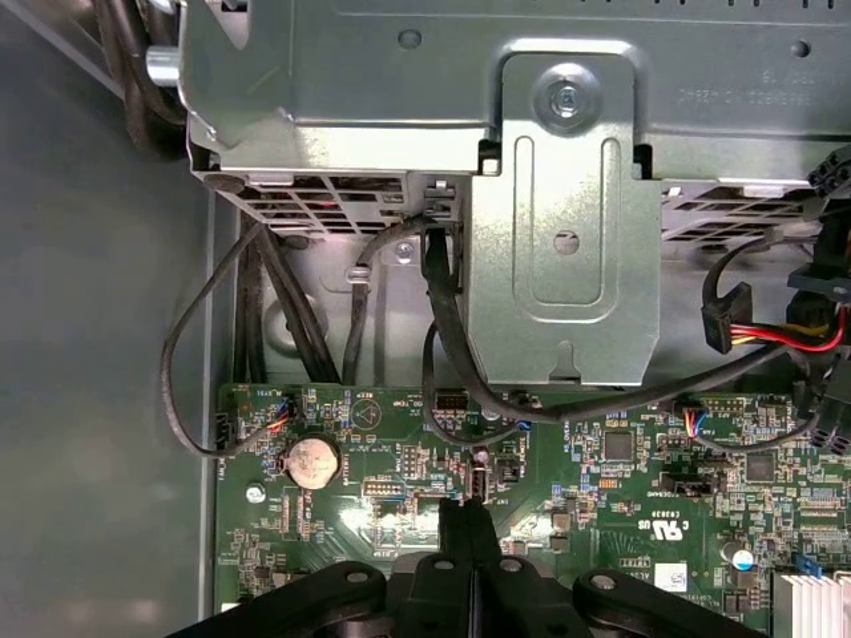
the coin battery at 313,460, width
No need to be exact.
roughly 2 centimetres
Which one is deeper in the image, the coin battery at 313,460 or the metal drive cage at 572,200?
the coin battery
